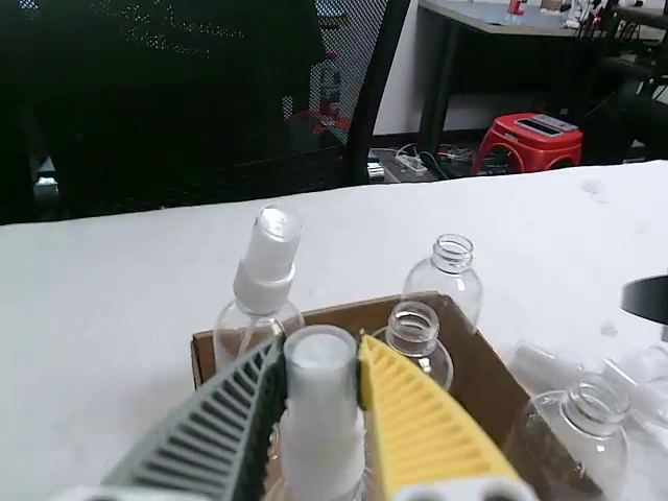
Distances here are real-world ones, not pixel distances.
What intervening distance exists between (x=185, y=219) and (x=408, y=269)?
0.194m

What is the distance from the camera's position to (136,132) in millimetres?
547

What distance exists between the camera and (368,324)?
0.280m

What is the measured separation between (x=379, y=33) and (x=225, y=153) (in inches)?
9.29

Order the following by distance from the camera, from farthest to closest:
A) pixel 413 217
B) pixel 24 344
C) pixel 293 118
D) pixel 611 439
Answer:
pixel 293 118
pixel 413 217
pixel 24 344
pixel 611 439

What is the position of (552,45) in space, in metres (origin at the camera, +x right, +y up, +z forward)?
(0.858, 0.748, 1.783)

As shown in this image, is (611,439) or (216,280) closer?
(611,439)

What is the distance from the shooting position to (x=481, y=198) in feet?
1.534

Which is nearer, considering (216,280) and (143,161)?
(216,280)

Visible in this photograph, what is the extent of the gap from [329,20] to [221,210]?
264mm

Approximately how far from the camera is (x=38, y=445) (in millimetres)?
247

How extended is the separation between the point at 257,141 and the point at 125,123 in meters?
0.155

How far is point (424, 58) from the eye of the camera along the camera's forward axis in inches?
72.28

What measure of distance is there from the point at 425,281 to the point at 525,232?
23.7cm

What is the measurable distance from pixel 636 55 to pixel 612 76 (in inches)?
3.69

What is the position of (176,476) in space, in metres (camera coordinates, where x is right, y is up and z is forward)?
(-0.025, -0.039, 0.080)

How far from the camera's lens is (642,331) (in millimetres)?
348

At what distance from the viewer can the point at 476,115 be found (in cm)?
198.6

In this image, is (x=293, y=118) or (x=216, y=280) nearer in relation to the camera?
(x=216, y=280)

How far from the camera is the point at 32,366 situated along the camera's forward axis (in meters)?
0.284

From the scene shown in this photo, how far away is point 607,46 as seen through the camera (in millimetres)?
1543

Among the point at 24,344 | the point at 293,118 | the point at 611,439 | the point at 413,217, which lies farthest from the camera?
the point at 293,118

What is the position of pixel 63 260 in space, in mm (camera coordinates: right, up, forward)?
(-195, -11, 358)
